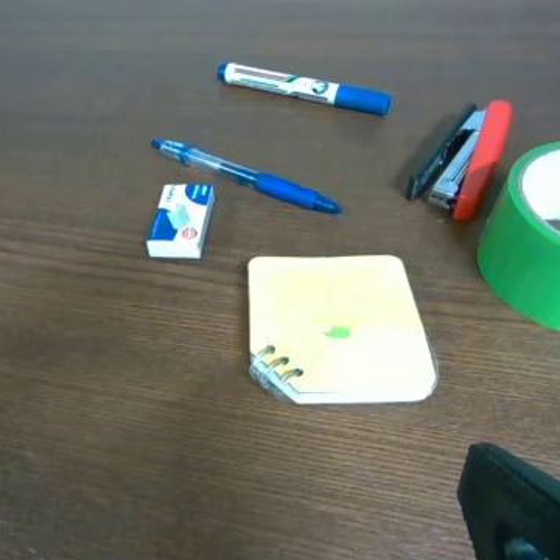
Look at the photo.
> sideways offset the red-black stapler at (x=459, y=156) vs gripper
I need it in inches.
Right 5.7in.
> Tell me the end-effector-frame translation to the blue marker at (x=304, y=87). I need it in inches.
Right 2.4in, up 1.7in, forward 13.4in.
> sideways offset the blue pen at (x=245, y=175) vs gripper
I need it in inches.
Right 0.5in.
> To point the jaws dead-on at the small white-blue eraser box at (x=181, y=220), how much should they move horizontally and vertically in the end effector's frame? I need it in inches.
Left 1.0in, down 0.8in.
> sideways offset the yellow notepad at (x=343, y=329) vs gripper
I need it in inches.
Right 2.2in.
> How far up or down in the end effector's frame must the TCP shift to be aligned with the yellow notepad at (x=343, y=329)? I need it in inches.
Down 2.0in.
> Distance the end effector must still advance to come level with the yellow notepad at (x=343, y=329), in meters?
Around 0.136m.
